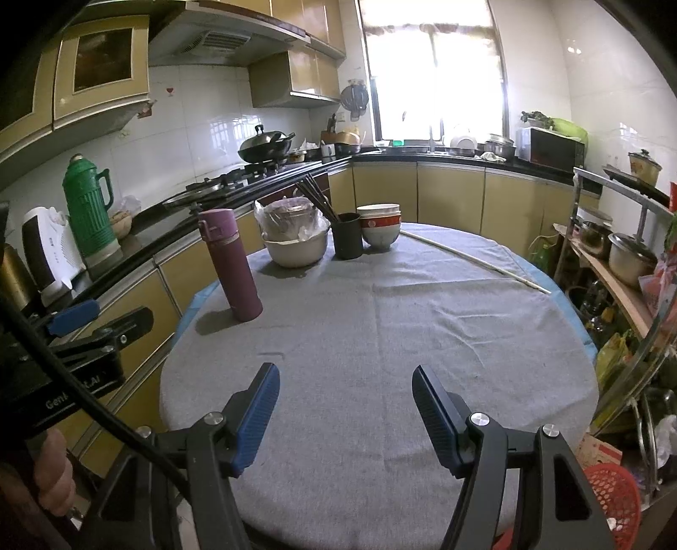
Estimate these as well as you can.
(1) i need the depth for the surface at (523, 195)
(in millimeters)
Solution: About 1206 mm.
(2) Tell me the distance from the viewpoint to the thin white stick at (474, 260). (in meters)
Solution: About 0.593 m.
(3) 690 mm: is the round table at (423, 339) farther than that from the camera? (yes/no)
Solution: No.
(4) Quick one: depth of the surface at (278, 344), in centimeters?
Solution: About 43.1 cm.
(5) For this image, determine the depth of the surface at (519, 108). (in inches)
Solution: About 48.3 in.
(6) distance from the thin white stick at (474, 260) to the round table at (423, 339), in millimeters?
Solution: About 319 mm.
